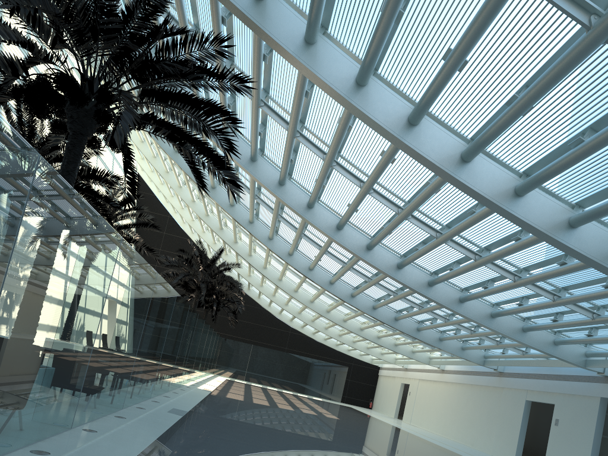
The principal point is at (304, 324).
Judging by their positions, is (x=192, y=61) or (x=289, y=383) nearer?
(x=192, y=61)

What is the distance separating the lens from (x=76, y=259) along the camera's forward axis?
18.3 feet

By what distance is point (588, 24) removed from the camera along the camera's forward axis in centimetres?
478

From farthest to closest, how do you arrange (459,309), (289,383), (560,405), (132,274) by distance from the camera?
(289,383) > (560,405) > (459,309) > (132,274)

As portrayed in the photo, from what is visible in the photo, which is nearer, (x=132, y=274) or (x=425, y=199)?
(x=132, y=274)

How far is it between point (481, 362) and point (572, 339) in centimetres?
696

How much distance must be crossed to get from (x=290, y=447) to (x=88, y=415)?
3948mm

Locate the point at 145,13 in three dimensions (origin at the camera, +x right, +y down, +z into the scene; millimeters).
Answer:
(-2184, -4292, 7145)

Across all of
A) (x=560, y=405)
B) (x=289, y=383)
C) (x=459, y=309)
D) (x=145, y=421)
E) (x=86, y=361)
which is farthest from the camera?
(x=289, y=383)

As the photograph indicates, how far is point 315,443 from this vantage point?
451 inches

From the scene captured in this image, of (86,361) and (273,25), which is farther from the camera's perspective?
(273,25)

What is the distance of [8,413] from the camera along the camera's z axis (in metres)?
4.80

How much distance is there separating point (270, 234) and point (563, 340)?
10.3 metres

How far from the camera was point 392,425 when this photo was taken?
82.8 ft

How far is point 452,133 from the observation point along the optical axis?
7795 mm

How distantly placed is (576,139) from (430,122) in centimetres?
211

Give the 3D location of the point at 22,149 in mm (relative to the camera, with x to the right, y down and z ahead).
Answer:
(-2148, -1334, 3947)

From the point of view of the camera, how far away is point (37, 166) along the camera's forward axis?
13.9ft

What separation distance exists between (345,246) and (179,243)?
2655 centimetres

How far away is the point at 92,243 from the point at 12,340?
70.3 inches

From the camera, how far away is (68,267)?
5.41m

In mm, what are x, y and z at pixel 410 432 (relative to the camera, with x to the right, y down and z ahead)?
(4698, 4770, 22819)

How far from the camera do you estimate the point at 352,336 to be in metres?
32.2
